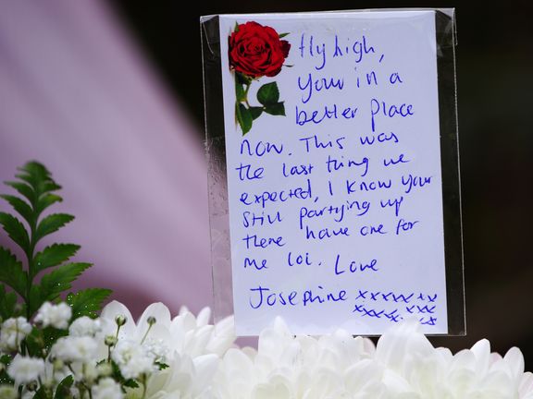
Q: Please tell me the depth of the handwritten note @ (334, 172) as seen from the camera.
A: The camera is 38.8cm from the handwritten note @ (334, 172).
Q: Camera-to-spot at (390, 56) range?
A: The depth is 38.8cm.
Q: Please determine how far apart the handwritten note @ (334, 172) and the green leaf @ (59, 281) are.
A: Looks like 11.2cm.
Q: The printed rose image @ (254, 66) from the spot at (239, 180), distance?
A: It's about 4.6cm.
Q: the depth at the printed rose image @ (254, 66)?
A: I'd estimate 38.6cm.
